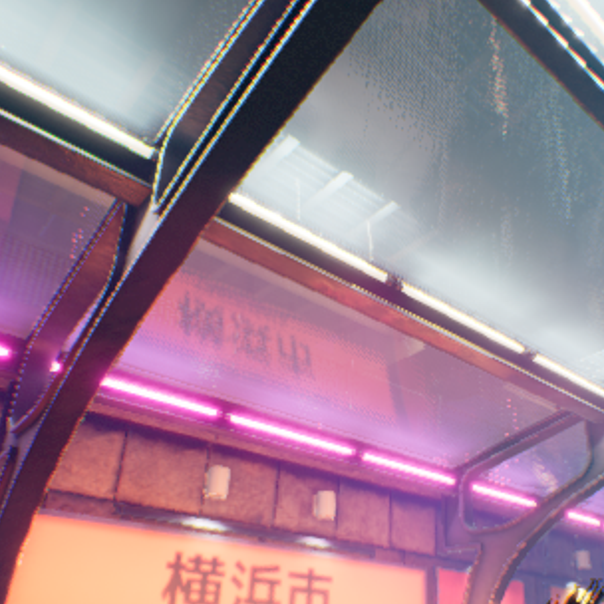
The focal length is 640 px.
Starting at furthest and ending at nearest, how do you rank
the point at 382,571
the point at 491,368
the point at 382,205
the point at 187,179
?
the point at 382,205 > the point at 382,571 > the point at 491,368 > the point at 187,179

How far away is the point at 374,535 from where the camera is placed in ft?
34.4

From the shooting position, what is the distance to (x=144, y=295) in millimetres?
5262

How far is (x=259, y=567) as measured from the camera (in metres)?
8.80

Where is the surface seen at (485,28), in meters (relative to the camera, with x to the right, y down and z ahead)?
(4.03, -5.71, 14.34)

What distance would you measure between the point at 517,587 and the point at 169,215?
1099 centimetres

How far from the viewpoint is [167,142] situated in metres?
5.46

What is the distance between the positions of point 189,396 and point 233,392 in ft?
5.42

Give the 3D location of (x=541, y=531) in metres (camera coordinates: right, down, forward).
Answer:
(3.76, 3.59, 9.13)

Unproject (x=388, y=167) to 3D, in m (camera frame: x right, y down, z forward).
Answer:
(2.16, -3.08, 15.76)

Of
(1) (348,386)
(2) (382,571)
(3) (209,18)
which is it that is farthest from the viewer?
(3) (209,18)

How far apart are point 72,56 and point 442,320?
12500 millimetres

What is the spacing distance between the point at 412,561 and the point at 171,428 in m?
5.04

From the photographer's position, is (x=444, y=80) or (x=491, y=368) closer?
(x=491, y=368)

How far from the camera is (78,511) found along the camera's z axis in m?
8.08

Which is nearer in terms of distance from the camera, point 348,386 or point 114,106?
point 348,386

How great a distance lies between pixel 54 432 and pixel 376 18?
11733mm

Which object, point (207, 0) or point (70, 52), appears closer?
point (207, 0)

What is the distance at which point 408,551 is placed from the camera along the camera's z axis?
35.4 feet

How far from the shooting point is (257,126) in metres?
4.36

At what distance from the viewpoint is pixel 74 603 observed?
736 cm

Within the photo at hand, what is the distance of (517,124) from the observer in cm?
1585

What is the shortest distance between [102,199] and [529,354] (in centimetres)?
1329
